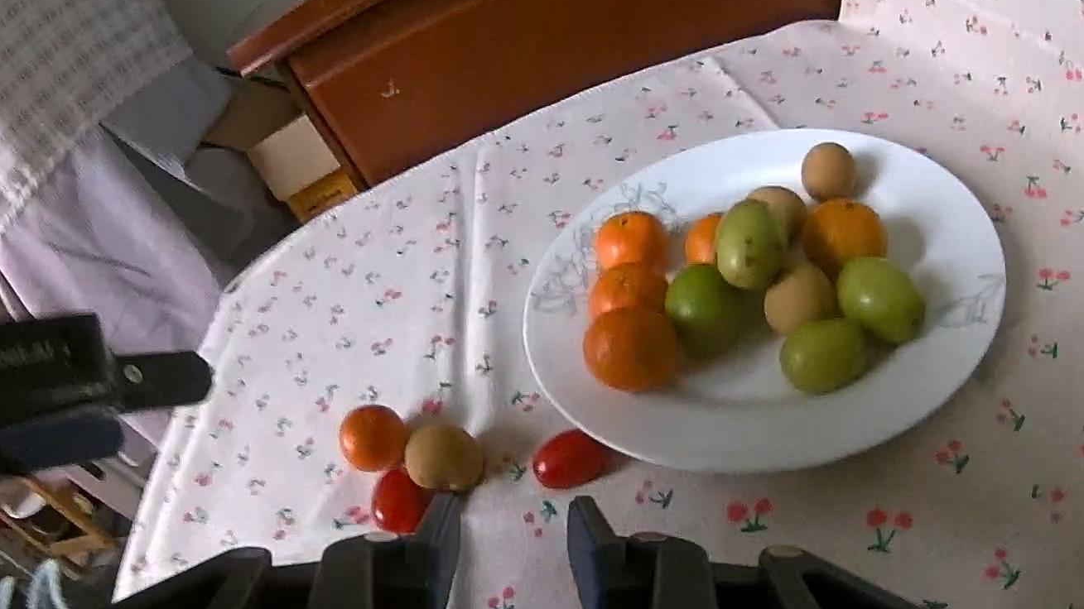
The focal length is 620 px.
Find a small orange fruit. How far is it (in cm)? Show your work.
Location: (628, 348)
Endpoints: (583, 354), (677, 345)
Span in the image = √((677 − 583)² + (354 − 345)²) = 94 px
True span ≈ 3.2 cm
Distance from the camera = focal length × true span ÷ span in the image = 620 × 3.2 ÷ 94 = 21.1 cm
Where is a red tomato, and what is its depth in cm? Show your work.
Location: (573, 457)
Endpoints: (536, 477), (601, 444)
Span in the image = √((601 − 536)² + (477 − 444)²) = 73 px
True span ≈ 2.5 cm
Distance from the camera = focal length × true span ÷ span in the image = 620 × 2.5 ÷ 73 = 21.2 cm
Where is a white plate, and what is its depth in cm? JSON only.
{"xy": [729, 415], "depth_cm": 19.1}
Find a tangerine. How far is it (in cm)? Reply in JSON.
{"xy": [628, 285], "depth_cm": 22.6}
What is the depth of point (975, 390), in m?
0.158
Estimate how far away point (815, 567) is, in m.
0.077
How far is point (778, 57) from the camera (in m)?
0.355
